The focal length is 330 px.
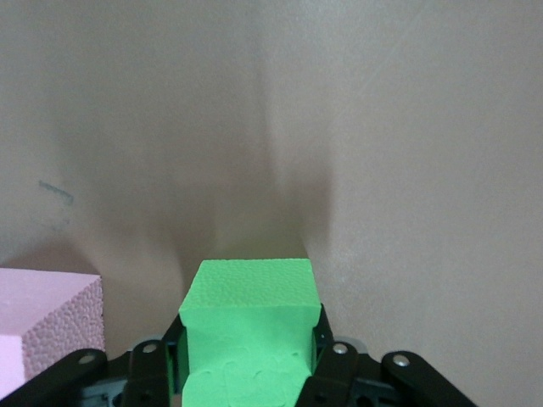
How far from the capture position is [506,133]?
0.171 meters

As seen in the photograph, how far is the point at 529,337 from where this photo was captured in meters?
0.195

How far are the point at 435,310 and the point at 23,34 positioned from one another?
0.266 meters

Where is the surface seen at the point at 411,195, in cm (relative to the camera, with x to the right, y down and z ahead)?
(7.5, -0.6, 17.8)

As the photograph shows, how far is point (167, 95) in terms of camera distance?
0.551 feet

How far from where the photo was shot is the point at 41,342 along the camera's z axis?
14.4cm

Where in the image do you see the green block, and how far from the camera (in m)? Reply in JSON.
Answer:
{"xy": [248, 339], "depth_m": 0.128}

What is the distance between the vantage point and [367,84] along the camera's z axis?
0.167 m

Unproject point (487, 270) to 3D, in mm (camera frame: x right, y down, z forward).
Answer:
(122, 37, 187)

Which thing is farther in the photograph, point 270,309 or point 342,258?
point 342,258

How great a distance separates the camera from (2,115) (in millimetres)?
170

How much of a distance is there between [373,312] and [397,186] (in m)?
0.075

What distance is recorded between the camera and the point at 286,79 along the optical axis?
0.166 metres

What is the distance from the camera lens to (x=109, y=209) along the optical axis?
18.1 centimetres

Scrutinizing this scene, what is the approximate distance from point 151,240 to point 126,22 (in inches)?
4.43

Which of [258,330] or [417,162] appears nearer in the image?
[258,330]

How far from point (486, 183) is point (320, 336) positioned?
12.6 cm
